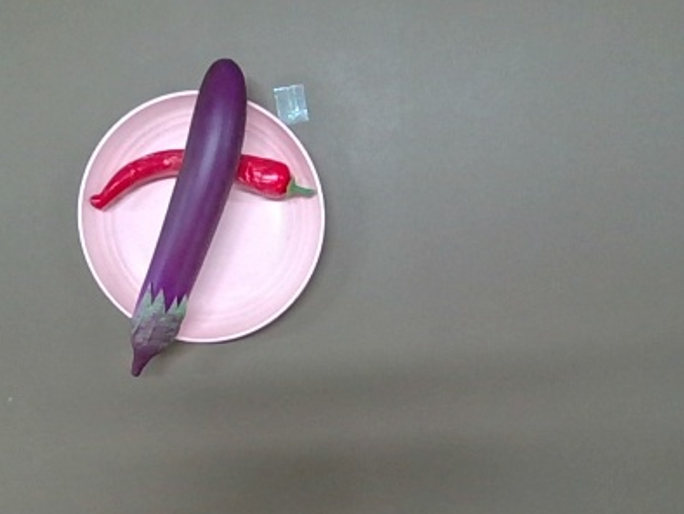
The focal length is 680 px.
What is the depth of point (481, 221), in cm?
54.3
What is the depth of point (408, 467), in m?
0.57
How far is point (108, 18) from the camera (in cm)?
54.5
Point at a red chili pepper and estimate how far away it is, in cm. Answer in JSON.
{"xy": [268, 177], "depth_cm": 52.7}
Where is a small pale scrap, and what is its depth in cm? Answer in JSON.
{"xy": [290, 99], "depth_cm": 54.3}
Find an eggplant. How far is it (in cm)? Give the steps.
Pixel: (217, 129)
Edge pixels: (151, 358), (237, 65)
Apparent span = sqrt((237 - 151)**2 + (358 - 65)**2) = 305 px
Actual span ~ 23.4 cm
Depth = focal length * actual span / apparent span = 680 * 23.4 / 305 = 52.2 cm
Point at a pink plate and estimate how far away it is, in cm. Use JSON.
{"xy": [268, 243], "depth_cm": 55.0}
